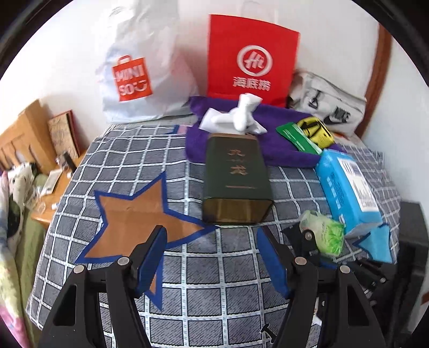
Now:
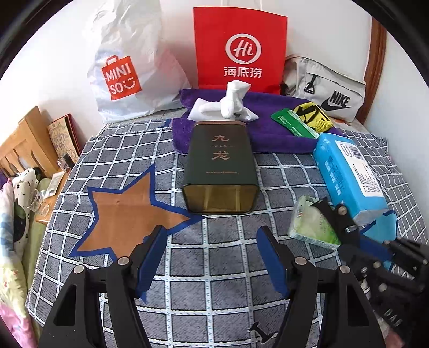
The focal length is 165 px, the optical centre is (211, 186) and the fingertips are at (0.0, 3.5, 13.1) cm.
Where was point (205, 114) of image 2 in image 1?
[217, 125]
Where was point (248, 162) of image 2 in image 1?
[263, 178]
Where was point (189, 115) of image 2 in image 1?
[201, 124]
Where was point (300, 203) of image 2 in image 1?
[305, 216]
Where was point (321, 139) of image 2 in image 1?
[324, 156]
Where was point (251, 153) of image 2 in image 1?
[265, 169]
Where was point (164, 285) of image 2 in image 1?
[180, 293]
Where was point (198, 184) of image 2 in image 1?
[218, 197]
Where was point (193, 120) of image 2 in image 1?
[206, 131]
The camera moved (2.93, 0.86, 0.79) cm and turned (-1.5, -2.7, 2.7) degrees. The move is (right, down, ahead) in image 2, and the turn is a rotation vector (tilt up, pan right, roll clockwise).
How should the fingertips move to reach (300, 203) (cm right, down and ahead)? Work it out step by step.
In image 1: (305, 216)
Lens distortion: too large to triangulate
Depth ≈ 18.3 cm
Right of the camera ≈ 10.9 cm
Down from the camera ≈ 2.2 cm
From the fingertips = (right, down, depth) - fingertips = (10.9, 2.2, 18.3) - (0.0, 3.5, 13.1) = (10.9, -1.3, 5.2) cm
Between the fingers? no
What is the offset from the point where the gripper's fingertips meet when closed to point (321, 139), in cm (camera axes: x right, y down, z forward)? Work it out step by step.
In image 1: (324, 156)
Lens distortion: too large to triangulate
Depth ≈ 23.2 cm
Right of the camera ≈ 18.9 cm
Down from the camera ≈ -8.0 cm
From the fingertips = (right, down, depth) - fingertips = (18.9, -8.0, 23.2) - (0.0, 3.5, 13.1) = (18.9, -11.5, 10.1) cm
Between the fingers? no
